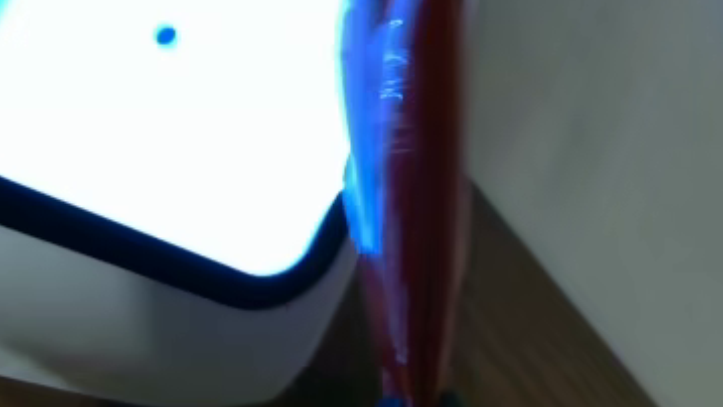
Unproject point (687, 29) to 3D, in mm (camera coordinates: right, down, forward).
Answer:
(82, -44, 157)

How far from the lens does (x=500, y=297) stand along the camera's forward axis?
26.0cm

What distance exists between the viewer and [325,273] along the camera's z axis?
12.4 cm

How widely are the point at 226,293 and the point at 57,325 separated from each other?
2.7 cm

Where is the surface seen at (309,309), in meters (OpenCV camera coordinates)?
(-0.009, 0.020, 0.123)

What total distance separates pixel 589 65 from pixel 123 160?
132 millimetres

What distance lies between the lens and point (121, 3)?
10.0cm

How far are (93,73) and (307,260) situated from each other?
47 mm

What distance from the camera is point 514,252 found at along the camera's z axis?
0.876 ft

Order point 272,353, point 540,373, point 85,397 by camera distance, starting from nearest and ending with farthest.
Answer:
point 272,353 < point 85,397 < point 540,373

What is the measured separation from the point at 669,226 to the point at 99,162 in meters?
0.19

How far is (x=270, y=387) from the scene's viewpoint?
0.417 ft

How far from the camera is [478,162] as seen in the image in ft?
0.80

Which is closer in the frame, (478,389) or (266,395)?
(266,395)

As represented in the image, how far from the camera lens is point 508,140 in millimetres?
225

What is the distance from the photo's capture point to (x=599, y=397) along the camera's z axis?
29.4 centimetres

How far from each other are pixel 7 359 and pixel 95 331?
0.03 metres

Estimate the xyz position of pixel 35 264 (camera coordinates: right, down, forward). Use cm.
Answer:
(-4.8, 0.9, 10.1)

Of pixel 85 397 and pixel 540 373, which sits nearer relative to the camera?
pixel 85 397

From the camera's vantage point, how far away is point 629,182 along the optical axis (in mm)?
210

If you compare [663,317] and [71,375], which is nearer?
[71,375]

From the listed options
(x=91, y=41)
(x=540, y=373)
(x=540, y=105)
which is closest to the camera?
(x=91, y=41)

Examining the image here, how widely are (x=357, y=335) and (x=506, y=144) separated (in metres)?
0.08
